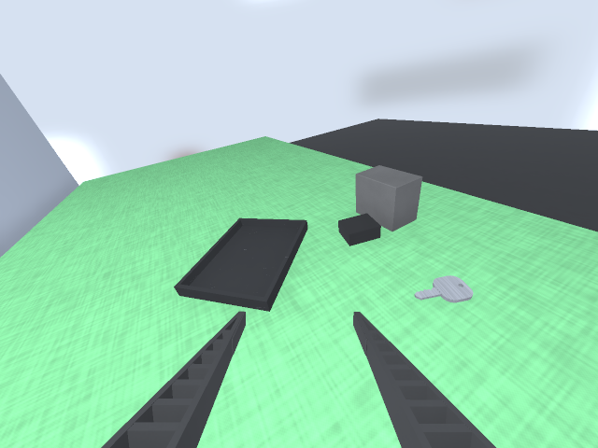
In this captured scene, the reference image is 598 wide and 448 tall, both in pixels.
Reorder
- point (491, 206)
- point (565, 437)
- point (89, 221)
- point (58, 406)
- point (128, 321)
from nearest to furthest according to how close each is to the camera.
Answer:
point (565, 437)
point (58, 406)
point (128, 321)
point (491, 206)
point (89, 221)

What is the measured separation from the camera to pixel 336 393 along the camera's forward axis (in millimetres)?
146

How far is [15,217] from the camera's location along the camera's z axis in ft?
1.54

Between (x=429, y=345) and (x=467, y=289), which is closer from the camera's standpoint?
(x=429, y=345)

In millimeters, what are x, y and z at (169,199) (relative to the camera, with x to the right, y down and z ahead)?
(-285, -55, 497)

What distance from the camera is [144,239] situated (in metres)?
0.36

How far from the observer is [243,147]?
84.8cm

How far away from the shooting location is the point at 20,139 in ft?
1.90

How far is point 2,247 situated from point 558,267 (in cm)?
80.6

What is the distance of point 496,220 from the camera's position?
269 millimetres

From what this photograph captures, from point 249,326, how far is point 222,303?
0.04 metres

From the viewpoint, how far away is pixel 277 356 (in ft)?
0.56

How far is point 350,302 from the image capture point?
202 millimetres

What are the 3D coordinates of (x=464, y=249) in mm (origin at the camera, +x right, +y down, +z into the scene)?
(174, 27, 237)

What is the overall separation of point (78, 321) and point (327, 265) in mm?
264

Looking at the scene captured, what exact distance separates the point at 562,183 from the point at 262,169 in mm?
2720

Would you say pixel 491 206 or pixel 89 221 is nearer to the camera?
pixel 491 206

